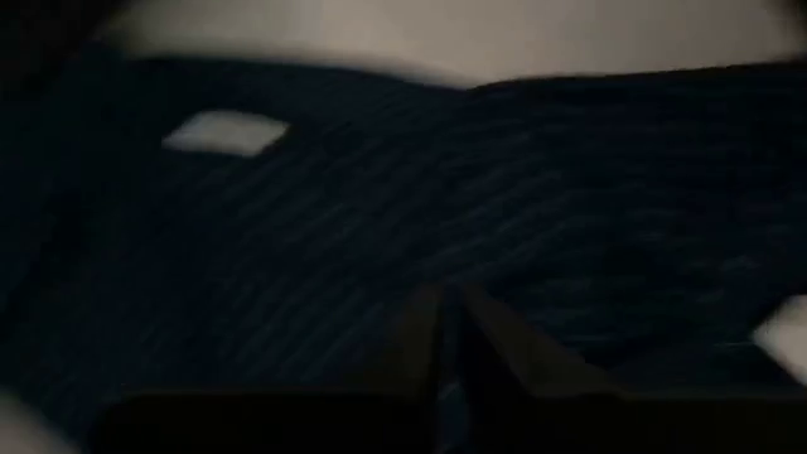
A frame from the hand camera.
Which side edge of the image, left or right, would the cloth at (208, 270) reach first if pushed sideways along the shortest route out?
left
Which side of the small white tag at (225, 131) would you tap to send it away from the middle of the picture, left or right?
right
